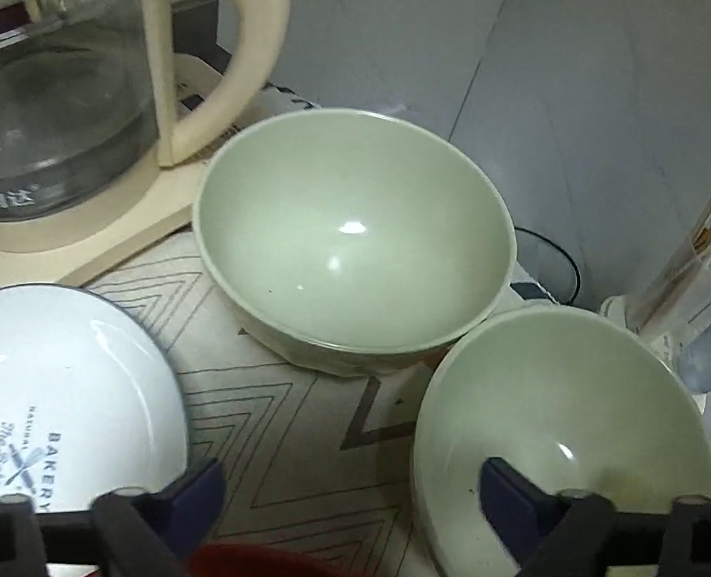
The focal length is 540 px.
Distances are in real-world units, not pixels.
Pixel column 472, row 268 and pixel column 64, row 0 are 23.3 cm apart.
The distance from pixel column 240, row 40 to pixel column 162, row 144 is 7.8 cm.
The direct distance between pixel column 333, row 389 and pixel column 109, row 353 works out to 11.4 cm.
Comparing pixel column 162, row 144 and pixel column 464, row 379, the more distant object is pixel column 162, row 144.
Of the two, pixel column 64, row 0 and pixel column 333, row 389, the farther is pixel column 333, row 389.
